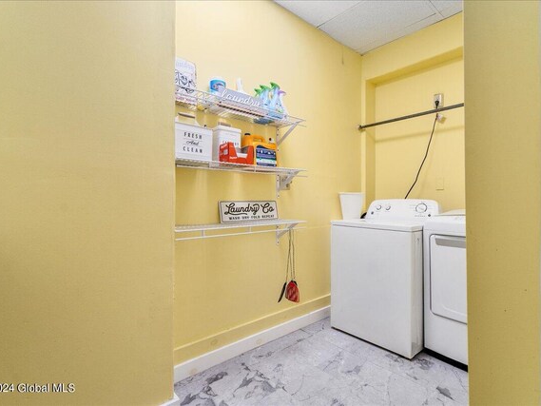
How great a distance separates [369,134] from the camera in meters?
2.73

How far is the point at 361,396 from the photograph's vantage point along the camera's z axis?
1.40m

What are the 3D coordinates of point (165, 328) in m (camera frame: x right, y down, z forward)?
(-0.44, 0.53, 1.21)

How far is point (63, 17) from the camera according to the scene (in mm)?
990

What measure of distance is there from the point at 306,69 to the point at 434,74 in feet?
3.67

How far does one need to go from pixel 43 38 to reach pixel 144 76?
31cm

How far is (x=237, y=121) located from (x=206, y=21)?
0.59 meters

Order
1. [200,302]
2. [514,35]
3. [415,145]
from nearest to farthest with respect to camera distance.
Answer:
[514,35], [200,302], [415,145]

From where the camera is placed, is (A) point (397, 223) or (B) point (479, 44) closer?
(B) point (479, 44)

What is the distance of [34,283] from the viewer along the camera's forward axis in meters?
0.95

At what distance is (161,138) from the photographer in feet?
3.94

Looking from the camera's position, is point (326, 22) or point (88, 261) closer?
point (88, 261)

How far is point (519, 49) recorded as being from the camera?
0.40 meters

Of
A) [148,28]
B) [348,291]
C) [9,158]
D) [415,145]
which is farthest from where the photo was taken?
[415,145]

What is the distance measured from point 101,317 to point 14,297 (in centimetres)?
26

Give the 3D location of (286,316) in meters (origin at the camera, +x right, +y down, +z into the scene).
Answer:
(0.13, 0.85, 2.11)

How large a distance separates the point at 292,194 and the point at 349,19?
4.76 feet

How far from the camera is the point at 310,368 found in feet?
5.39

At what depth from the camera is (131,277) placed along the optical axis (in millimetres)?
1123

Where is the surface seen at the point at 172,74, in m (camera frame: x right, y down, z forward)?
(-0.42, -0.55, 1.24)

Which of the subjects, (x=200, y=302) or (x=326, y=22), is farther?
(x=326, y=22)

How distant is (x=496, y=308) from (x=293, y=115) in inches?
76.4

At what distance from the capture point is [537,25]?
38 centimetres
